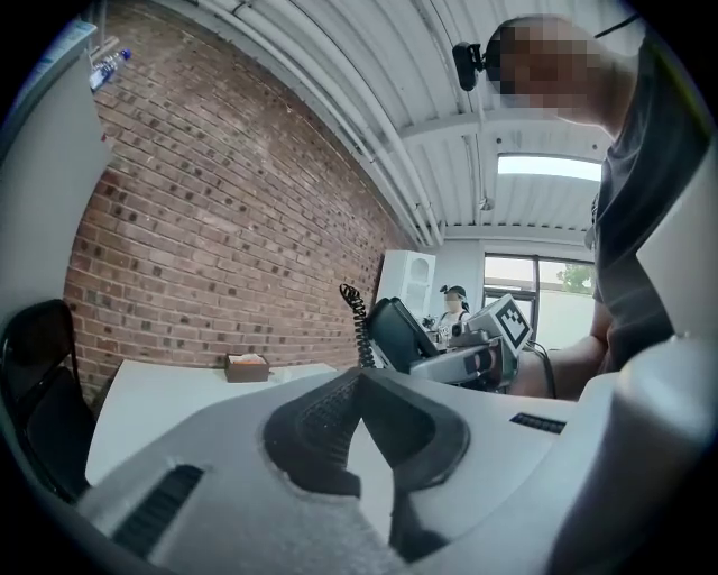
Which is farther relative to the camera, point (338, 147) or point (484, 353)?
point (338, 147)

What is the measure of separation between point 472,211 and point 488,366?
2849mm

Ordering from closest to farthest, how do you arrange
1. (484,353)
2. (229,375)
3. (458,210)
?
(484,353)
(229,375)
(458,210)

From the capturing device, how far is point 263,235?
0.86 metres

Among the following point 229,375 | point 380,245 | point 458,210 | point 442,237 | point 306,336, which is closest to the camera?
point 229,375

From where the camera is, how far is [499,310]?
0.17 m

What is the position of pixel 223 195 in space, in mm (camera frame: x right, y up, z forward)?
(-660, 434, 656)

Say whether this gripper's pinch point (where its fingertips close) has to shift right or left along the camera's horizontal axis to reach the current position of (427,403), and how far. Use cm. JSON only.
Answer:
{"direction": "right", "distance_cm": 2.1}

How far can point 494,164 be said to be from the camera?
4.327 ft

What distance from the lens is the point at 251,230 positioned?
803 mm

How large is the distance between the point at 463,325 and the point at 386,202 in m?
2.02

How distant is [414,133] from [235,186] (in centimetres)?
152.2

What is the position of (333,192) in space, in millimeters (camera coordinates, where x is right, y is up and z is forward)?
(-189, 724, 1250)

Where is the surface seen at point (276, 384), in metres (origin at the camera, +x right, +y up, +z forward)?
(-0.408, -0.511, 0.736)

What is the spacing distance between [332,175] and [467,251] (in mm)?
2383

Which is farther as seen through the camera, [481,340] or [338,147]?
[338,147]

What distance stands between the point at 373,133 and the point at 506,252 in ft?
8.90

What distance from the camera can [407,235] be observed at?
2.56 meters

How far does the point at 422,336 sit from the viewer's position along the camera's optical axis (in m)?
0.18

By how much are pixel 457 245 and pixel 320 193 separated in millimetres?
2415

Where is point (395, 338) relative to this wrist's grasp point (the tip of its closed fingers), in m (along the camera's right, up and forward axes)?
(0.033, -0.007, 0.068)

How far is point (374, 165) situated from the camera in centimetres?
140.8

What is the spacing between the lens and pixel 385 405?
74 millimetres

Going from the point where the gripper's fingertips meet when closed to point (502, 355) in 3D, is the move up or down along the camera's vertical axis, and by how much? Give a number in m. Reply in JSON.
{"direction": "down", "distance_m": 0.028}

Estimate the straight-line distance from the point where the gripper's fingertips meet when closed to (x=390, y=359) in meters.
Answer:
0.07

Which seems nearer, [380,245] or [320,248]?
[320,248]

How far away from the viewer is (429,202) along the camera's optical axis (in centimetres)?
177.3
